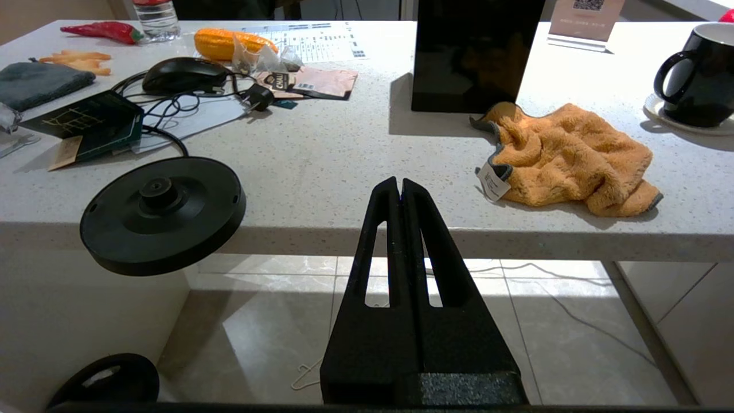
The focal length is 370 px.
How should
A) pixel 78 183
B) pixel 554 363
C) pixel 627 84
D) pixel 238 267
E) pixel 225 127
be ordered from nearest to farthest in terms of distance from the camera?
pixel 78 183 → pixel 225 127 → pixel 627 84 → pixel 554 363 → pixel 238 267

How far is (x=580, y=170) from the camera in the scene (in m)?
0.345

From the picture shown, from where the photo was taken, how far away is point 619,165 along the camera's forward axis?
1.156ft

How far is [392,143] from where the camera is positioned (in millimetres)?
446

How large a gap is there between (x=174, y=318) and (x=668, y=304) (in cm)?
150.5

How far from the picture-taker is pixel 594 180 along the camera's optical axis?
0.335m

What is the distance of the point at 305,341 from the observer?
1.191 metres

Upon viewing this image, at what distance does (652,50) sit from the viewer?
2.124 feet

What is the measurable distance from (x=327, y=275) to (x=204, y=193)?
41.41 inches

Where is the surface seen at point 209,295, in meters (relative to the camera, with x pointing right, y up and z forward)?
(-0.551, -0.317, 1.315)

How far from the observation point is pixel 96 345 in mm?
899

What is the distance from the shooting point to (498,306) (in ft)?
4.012

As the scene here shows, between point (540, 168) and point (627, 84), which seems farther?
point (627, 84)

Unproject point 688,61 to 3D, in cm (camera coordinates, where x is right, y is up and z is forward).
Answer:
(37.0, 16.4, 42.9)

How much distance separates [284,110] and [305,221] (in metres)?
0.219

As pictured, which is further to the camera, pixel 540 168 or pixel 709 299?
pixel 709 299

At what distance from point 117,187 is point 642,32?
90.1 cm

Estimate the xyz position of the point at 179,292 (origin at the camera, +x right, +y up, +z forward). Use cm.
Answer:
(-63.2, -29.9, 127.1)

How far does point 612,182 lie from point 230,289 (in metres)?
1.263

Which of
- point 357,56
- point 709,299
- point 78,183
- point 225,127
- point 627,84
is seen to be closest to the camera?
point 78,183

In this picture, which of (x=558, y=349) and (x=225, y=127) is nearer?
(x=225, y=127)

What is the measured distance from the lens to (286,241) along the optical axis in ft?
1.168

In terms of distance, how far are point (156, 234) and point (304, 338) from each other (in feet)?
3.163
